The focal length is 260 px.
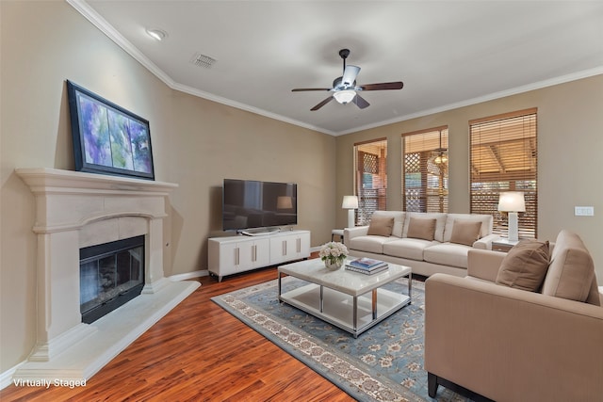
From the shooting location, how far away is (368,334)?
2289 mm

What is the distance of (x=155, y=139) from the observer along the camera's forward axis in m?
3.41

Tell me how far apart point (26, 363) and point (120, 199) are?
1.39 m

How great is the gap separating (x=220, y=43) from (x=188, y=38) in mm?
298

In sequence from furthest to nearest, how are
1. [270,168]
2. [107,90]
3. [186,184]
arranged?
[270,168], [186,184], [107,90]

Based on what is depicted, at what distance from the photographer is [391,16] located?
2.30 meters

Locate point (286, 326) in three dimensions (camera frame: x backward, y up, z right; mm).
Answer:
(-2443, -1165, -136)

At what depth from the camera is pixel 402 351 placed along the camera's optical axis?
2047 millimetres

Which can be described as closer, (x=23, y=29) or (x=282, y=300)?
(x=23, y=29)

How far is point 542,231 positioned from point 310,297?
11.1ft

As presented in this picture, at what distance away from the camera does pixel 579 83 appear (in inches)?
133

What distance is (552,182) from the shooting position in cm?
358

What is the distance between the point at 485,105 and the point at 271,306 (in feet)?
14.4

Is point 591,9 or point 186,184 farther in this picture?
point 186,184

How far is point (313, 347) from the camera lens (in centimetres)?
209

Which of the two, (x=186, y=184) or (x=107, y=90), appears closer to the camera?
(x=107, y=90)

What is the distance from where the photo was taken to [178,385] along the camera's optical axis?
169cm

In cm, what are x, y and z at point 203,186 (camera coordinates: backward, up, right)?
(-405, 22, -152)

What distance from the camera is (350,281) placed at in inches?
96.1

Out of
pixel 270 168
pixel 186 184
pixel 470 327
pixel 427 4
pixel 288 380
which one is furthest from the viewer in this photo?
pixel 270 168

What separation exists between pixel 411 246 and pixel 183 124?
3787 mm

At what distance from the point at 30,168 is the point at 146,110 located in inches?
63.9

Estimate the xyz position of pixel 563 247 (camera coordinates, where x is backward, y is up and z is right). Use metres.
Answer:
(-1.57, -0.28, 1.57)
